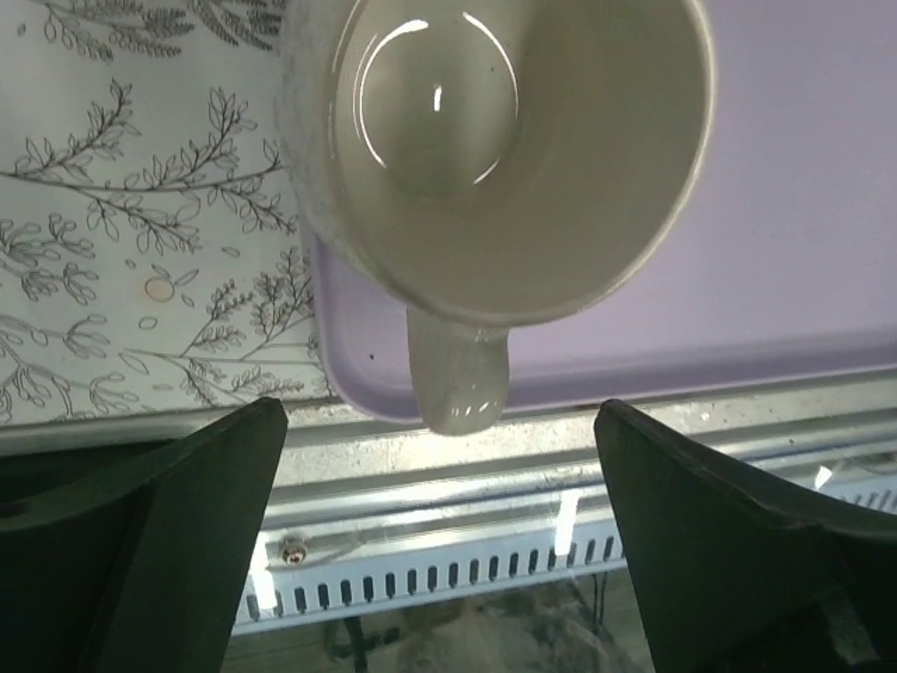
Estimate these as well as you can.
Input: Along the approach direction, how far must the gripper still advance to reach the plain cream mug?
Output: 0.081 meters
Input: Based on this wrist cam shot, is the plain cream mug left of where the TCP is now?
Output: no
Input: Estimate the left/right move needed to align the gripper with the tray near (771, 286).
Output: 0.146 meters right
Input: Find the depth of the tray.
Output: 0.239 meters
